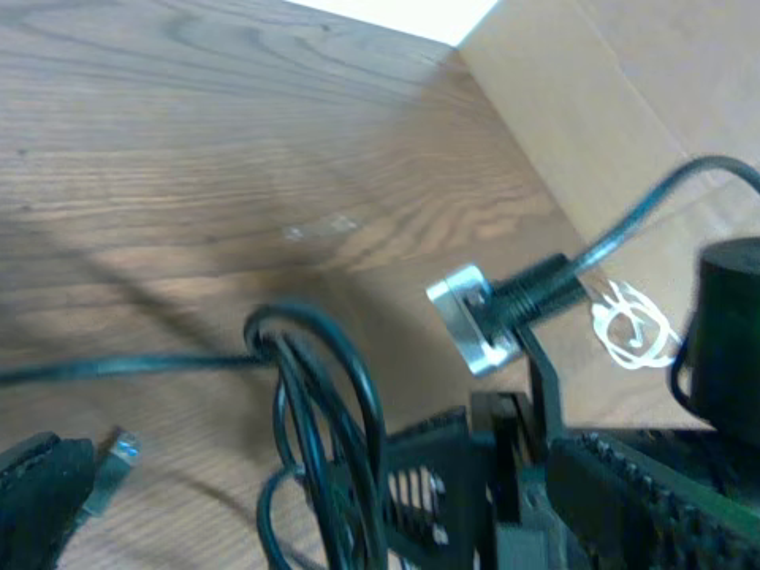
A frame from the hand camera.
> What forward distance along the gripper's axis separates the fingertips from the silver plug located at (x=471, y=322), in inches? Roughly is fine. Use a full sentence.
Counting only the direction the gripper points, the silver plug located at (x=471, y=322) is ahead of the jaw tips by 4 inches.
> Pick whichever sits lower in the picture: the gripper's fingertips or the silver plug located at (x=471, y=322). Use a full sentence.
The gripper's fingertips are lower in the picture.
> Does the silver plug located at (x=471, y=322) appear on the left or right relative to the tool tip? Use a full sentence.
Compared with the jaws, the silver plug located at (x=471, y=322) is off to the right.
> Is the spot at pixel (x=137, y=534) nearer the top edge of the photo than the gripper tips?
No.
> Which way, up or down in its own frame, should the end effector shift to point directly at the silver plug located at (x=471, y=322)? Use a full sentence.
In the gripper's own frame, pointing straight at the silver plug located at (x=471, y=322) requires the gripper to move down.
